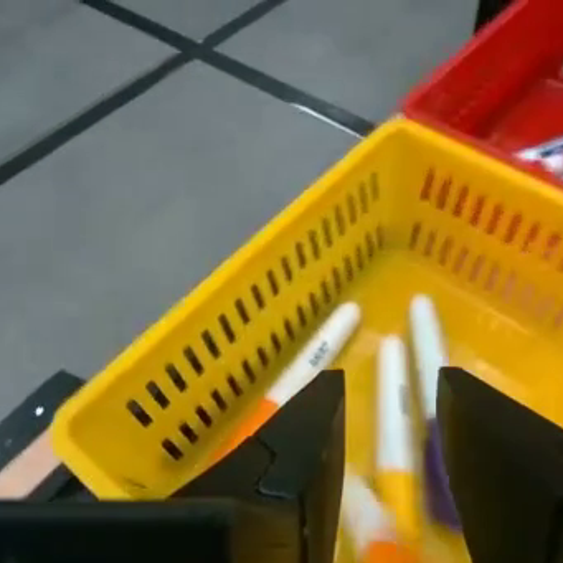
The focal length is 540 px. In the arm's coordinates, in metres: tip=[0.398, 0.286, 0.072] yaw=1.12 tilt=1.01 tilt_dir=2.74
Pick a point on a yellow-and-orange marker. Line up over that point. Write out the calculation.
Yellow-and-orange marker: pixel (383, 471)
Where the gripper would land: (397, 500)
Error right in the image ≈ -0.003 m
Error up in the image ≈ 0.009 m
Image right, in the arm's axes = (cos(yaw), sin(yaw)) = (cos(1.12), sin(1.12)) = (0.436, 0.900)
Image up, in the arm's axes = (-sin(yaw), cos(yaw)) = (-0.900, 0.436)
Move = error right × image right + error up × image up = -0.003 × (0.436, 0.900) + 0.009 × (-0.900, 0.436) = (-0.009, 0.001) m
Goal = tip + move = (0.398, 0.286) + (-0.009, 0.001) = (0.389, 0.287) m
Length of the move = √((-0.009)² + 0.001²) = 0.009 m
Already lined up (within 0.02 m)? 0.009 < 0.02, so yes
